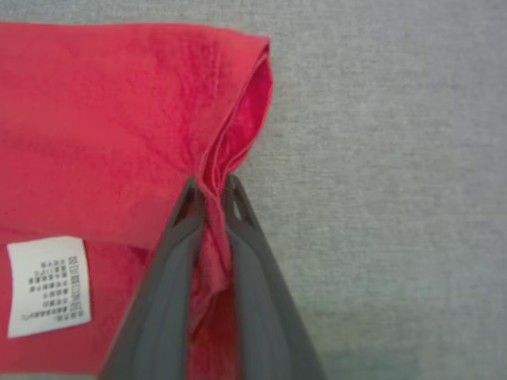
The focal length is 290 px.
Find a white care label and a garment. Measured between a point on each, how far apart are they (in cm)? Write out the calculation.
White care label: at (48, 285), depth ≈ 10.2 cm
Garment: at (18, 135), depth ≈ 11.0 cm
Difference in the image plane ≈ 5.8 cm
Depth difference = 11.0 - 10.2 = 0.8 cm
Distance = sqrt(difference in the image plane^2 + depth difference^2) = sqrt(5.8^2 + 0.8^2) = 5.9 cm
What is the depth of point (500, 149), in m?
0.117
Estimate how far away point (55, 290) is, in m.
0.102
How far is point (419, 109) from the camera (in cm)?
12.0
